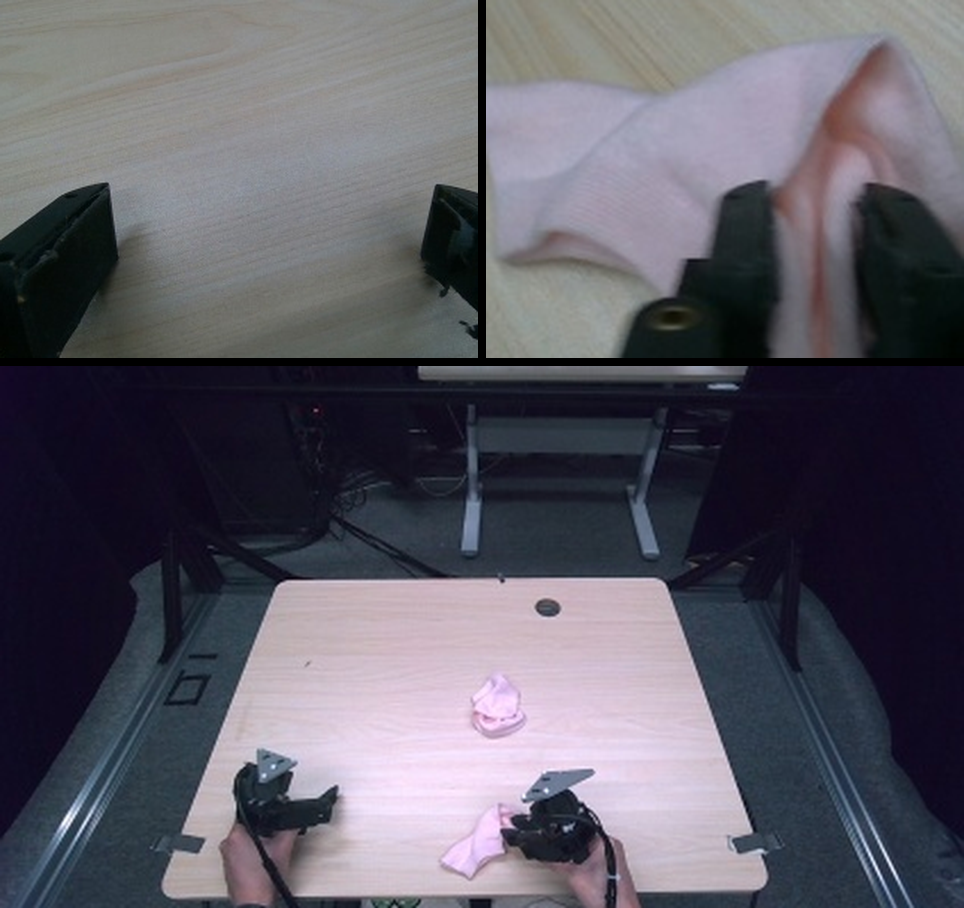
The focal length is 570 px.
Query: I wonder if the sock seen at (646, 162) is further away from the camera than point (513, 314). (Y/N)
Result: N
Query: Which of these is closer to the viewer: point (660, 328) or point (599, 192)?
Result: point (660, 328)
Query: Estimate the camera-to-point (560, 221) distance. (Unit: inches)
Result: 4.8
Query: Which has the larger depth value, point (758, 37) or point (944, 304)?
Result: point (758, 37)
